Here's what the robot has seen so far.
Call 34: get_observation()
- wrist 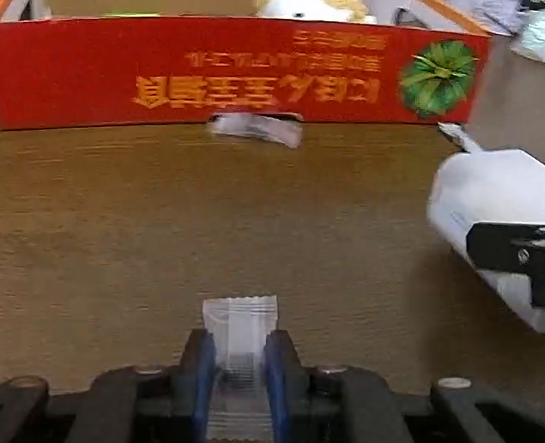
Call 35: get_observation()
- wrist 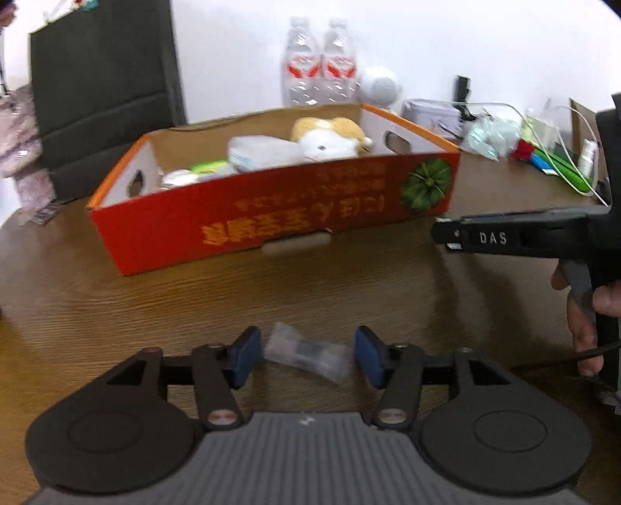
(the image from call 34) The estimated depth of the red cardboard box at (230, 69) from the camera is 32.0 cm.
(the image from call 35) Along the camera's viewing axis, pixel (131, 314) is 18.5 cm out.
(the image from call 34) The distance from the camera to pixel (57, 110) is 31.0 cm.
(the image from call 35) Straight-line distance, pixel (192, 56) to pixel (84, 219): 32.0 cm.
